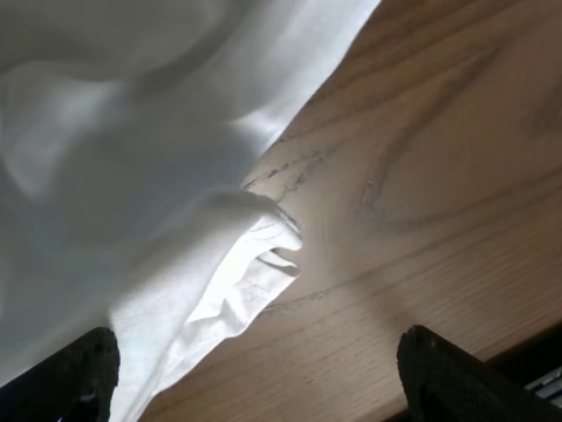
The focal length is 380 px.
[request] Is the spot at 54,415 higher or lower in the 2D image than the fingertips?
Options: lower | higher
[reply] lower
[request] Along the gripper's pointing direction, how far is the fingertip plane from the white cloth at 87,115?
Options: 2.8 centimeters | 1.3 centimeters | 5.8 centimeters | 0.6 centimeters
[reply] 5.8 centimeters
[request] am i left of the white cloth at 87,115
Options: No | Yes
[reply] No
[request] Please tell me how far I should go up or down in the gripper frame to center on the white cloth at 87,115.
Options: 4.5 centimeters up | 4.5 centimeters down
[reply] 4.5 centimeters up
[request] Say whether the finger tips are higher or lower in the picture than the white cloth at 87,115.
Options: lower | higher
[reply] lower
